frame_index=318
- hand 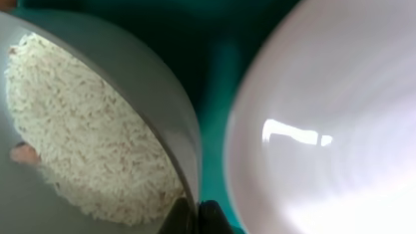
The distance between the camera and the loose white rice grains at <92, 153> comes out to 141 mm.
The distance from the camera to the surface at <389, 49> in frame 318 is 117 mm.
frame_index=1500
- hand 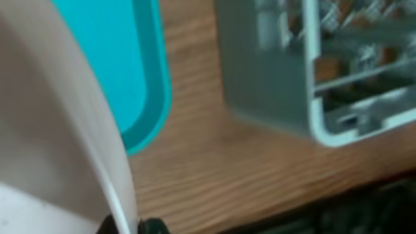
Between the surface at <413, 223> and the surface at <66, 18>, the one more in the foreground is the surface at <66, 18>.
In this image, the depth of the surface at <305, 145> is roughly 471 mm.
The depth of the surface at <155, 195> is 396 mm.
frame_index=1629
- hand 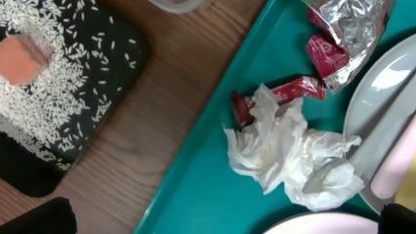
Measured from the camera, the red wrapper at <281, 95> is 270 mm away.
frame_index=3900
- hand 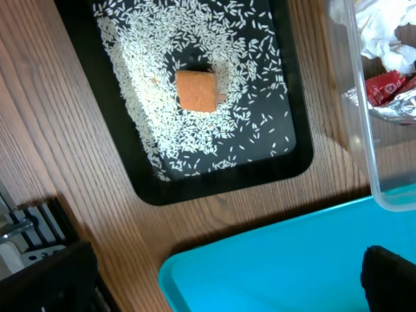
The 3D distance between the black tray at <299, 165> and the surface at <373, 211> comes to 120 mm.
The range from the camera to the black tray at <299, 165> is 283 mm.
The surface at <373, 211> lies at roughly 316 mm from the camera.
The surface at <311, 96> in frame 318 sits 131 mm from the camera.
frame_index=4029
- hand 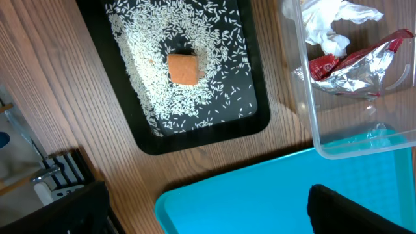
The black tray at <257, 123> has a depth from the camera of 296 mm.
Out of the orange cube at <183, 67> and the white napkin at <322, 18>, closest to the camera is the white napkin.
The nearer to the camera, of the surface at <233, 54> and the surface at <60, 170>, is the surface at <233, 54>.
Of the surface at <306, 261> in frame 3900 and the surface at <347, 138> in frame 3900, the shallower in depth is the surface at <347, 138> in frame 3900.
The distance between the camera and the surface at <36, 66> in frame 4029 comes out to 303 mm.
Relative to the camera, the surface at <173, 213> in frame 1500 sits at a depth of 410 mm.
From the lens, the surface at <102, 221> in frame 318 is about 154 mm away.
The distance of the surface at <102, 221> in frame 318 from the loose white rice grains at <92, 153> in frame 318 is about 36 mm.
